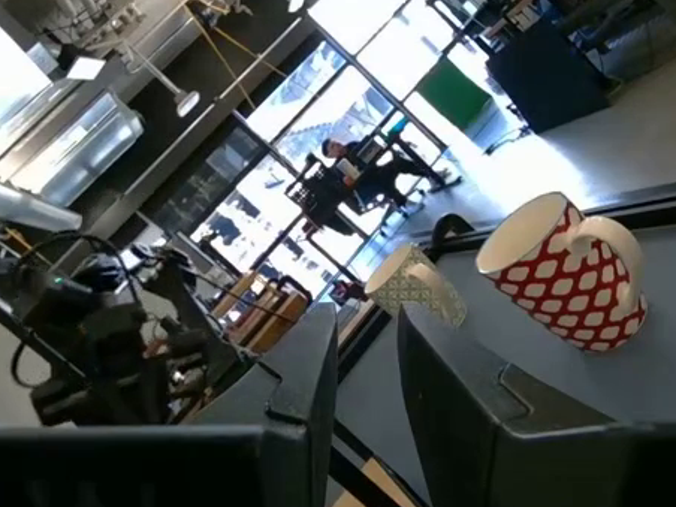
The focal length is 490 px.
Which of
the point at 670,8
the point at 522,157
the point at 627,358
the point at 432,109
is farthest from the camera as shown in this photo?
the point at 432,109

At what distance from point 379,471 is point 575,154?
108.64 inches

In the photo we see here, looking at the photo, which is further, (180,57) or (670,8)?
(180,57)

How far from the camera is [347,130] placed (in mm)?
4075

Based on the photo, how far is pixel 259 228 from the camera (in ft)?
13.12

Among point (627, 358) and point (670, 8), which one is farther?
point (670, 8)

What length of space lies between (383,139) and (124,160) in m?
2.12

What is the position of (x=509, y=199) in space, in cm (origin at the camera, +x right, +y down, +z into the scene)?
(104.7, -33.0, 298.9)

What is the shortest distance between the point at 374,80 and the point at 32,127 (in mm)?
2558

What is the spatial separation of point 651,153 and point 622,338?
2.19 m

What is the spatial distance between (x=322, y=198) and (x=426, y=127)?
38.77 inches

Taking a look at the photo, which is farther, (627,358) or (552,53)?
(552,53)

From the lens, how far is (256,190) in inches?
157.21

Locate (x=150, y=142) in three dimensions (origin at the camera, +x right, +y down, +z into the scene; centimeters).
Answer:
(-155.1, -91.4, 398.7)

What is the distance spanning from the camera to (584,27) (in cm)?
291.0

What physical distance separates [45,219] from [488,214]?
302.4 centimetres

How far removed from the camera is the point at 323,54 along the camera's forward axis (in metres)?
4.05

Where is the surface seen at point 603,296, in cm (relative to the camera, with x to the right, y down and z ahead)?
(19.0, 3.1, 35.0)

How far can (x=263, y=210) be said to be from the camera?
157.38 inches

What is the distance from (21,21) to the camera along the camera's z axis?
273.1 centimetres

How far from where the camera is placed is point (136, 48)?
3.47m

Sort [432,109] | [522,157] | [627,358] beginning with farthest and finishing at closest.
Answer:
1. [432,109]
2. [522,157]
3. [627,358]

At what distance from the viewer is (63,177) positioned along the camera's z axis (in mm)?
3447
